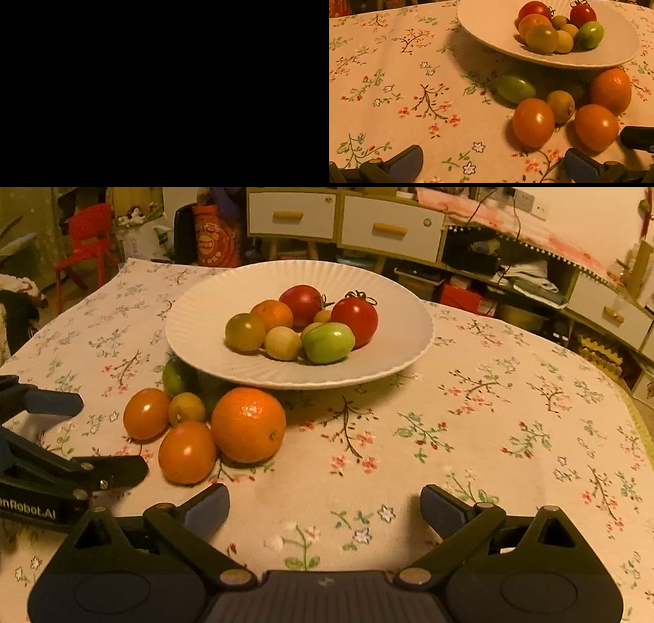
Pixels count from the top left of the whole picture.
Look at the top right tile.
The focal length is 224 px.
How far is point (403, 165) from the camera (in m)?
0.113
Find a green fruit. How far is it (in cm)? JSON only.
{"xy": [516, 90], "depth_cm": 17.5}
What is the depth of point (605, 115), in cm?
14.6
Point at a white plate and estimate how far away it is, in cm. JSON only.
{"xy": [487, 23], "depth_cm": 23.9}
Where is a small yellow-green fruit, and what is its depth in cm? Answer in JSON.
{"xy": [561, 106], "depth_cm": 16.1}
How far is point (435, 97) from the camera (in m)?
0.190
